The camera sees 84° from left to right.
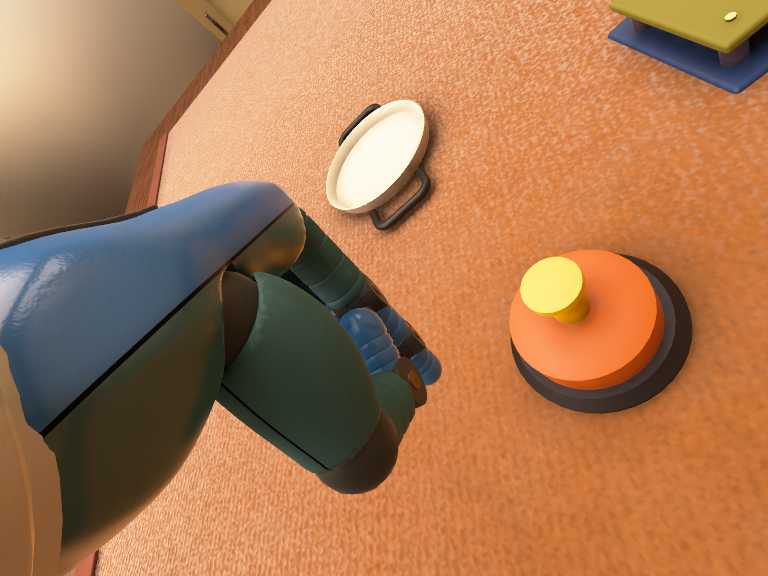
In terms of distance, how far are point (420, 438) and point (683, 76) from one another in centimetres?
33.5

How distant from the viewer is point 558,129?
371 millimetres

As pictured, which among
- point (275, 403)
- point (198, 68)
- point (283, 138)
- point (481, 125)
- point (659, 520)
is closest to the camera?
point (275, 403)

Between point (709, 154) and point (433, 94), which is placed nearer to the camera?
point (709, 154)

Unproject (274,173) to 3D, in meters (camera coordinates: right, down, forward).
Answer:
(-0.189, -0.197, 0.736)

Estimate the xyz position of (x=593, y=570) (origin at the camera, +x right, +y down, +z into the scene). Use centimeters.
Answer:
(11.3, 15.2, 23.0)

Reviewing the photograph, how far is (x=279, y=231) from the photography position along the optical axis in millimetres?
111

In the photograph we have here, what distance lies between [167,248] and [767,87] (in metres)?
0.368

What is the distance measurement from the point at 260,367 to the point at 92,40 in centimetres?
279.6

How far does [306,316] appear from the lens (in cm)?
8.8

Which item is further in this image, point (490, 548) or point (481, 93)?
point (481, 93)

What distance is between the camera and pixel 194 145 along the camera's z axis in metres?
1.181

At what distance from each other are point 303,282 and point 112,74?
2.767 m

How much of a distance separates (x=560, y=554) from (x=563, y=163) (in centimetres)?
28.1

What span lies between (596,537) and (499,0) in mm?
556

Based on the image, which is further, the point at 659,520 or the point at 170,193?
the point at 170,193

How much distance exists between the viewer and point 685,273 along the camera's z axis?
0.261 metres

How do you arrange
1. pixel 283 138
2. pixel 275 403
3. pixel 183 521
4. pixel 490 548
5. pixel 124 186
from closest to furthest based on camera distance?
pixel 275 403, pixel 490 548, pixel 183 521, pixel 283 138, pixel 124 186

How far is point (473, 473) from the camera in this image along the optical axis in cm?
29.4

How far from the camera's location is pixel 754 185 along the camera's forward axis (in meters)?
0.256

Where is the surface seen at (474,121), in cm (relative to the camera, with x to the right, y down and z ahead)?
(9.5, -17.5, 44.9)

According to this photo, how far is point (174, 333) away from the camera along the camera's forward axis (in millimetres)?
65

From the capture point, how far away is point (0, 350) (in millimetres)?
50
